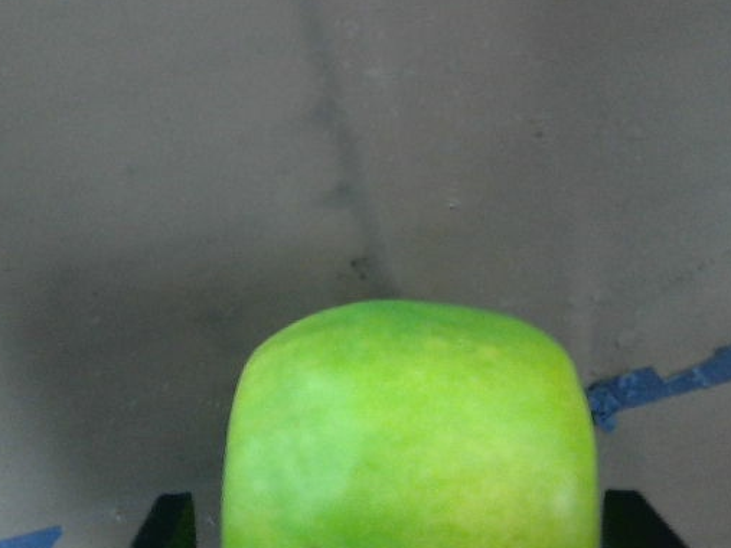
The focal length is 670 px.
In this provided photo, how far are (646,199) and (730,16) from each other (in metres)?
0.04

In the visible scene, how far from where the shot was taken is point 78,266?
0.541 feet

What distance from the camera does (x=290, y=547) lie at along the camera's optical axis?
107 millimetres

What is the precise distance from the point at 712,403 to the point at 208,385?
0.440 feet

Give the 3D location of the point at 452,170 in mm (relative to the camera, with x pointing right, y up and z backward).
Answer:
(21, 25, -162)

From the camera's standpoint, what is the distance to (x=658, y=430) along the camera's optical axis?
182mm

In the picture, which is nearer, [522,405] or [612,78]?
[522,405]

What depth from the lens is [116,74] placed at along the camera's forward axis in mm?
153

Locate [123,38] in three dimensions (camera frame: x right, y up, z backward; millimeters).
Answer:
(-56, 54, -151)

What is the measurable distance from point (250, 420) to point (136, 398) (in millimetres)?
69

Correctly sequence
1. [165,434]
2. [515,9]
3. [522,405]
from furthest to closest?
1. [165,434]
2. [515,9]
3. [522,405]

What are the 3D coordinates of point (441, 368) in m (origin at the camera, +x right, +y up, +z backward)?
(0.013, -0.016, -0.113)

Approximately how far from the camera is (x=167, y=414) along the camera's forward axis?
6.95 inches

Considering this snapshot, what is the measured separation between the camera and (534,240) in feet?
0.55

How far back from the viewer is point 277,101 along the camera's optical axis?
0.16 meters

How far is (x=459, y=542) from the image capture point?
104 millimetres

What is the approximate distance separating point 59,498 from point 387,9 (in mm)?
154

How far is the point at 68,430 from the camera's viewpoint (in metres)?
0.18

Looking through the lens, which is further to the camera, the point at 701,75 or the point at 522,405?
the point at 701,75

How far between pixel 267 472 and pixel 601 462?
0.11 meters

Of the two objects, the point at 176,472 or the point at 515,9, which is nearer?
the point at 515,9

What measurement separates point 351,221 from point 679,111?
0.08 meters

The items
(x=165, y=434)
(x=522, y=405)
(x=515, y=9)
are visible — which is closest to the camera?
(x=522, y=405)
